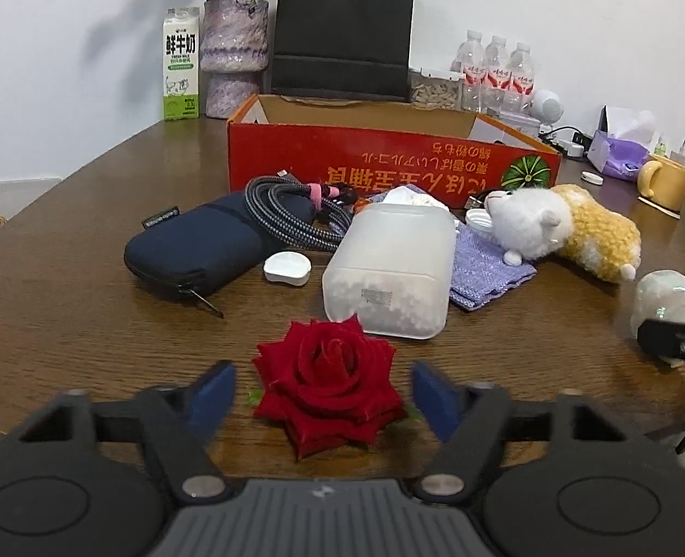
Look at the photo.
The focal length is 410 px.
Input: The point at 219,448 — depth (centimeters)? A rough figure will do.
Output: 15
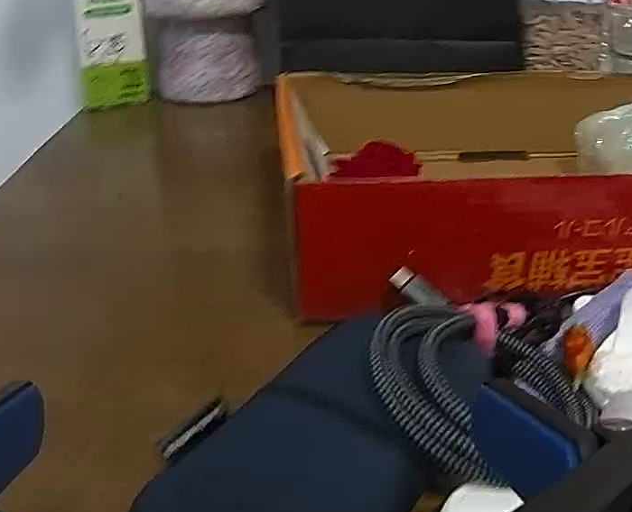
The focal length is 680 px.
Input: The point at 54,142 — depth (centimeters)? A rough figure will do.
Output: 60
